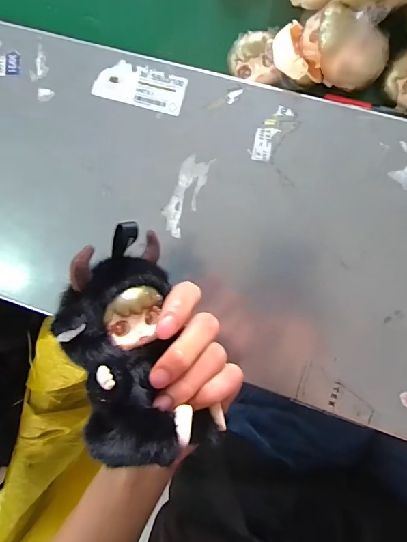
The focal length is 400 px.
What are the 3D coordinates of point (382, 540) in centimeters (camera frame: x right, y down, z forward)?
(17.0, 25.6, 37.8)

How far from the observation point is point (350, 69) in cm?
31.4

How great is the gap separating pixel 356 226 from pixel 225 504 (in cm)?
30.3

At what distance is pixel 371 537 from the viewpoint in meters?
0.378

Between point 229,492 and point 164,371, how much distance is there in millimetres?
238

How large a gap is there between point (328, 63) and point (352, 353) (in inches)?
9.13

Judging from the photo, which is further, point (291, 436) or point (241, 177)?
point (291, 436)

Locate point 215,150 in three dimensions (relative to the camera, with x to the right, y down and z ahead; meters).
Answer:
(0.010, -0.100, 0.330)

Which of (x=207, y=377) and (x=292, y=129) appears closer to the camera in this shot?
(x=207, y=377)

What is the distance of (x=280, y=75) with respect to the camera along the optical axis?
0.328 meters

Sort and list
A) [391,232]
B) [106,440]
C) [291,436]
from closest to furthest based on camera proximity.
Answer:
[106,440] → [391,232] → [291,436]

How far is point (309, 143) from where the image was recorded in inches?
12.50

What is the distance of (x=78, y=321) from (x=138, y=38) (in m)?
0.282

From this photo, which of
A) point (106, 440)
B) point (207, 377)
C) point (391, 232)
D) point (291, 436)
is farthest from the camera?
point (291, 436)

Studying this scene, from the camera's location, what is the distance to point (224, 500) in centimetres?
40.6

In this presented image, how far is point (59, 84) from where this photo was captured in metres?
0.349

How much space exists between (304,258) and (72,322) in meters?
0.192

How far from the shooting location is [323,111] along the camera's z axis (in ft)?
1.034

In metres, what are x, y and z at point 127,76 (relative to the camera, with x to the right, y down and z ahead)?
(-0.065, -0.165, 0.338)

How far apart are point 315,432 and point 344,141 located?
28.3 cm

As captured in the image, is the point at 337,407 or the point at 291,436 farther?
the point at 291,436

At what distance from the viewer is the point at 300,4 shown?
335mm

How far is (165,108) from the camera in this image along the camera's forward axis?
334mm
